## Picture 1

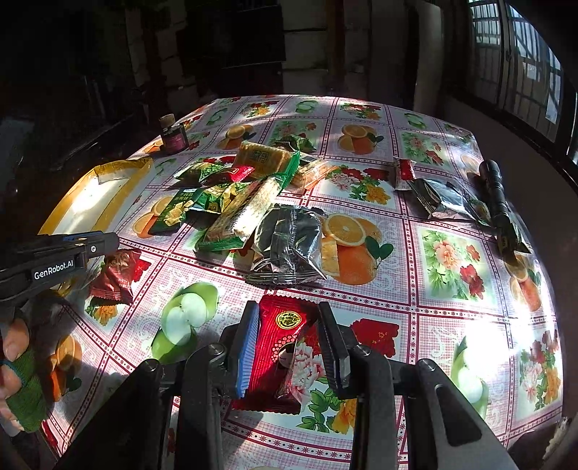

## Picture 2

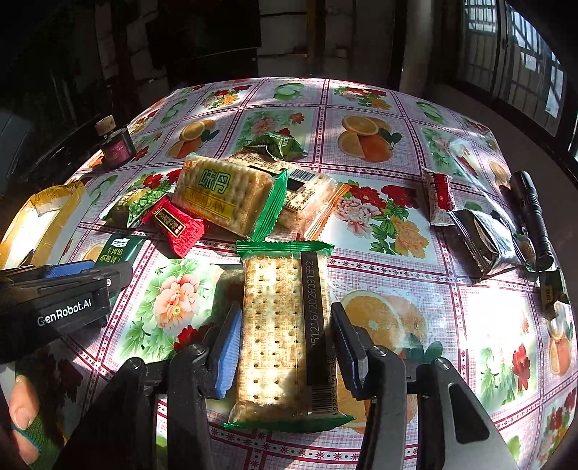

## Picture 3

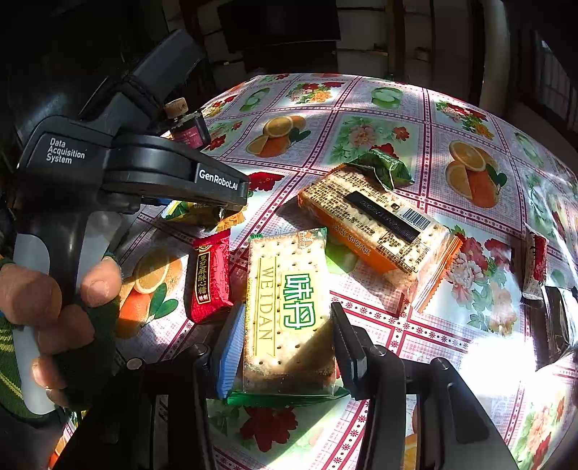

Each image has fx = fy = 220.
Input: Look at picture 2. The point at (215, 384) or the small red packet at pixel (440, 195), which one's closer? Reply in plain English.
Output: The nearer one is the point at (215, 384).
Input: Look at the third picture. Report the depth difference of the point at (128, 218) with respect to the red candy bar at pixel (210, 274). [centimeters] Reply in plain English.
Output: The point at (128, 218) sits 7.8cm further back.
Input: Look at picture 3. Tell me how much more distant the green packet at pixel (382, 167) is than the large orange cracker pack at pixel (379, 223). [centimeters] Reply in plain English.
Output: 2.3cm.
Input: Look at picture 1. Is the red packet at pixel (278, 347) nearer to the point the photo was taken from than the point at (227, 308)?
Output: yep
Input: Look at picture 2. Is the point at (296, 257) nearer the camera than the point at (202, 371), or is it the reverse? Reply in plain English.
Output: Looks like the point at (202, 371).
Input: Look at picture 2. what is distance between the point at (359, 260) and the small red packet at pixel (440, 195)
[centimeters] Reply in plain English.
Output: Around 11.8cm.
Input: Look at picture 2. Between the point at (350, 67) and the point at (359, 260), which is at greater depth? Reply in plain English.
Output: The farther one is the point at (350, 67).
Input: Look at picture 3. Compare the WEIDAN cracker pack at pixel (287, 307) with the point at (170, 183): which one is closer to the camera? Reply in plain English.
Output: The point at (170, 183) is closer.
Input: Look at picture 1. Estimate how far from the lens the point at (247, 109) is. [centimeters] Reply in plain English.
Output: The depth is 47.0cm.
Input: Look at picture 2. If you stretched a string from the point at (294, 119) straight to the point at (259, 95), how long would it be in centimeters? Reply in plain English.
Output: Just about 10.8cm.
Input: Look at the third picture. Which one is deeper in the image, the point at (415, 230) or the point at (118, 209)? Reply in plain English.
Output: The point at (415, 230) is further away.
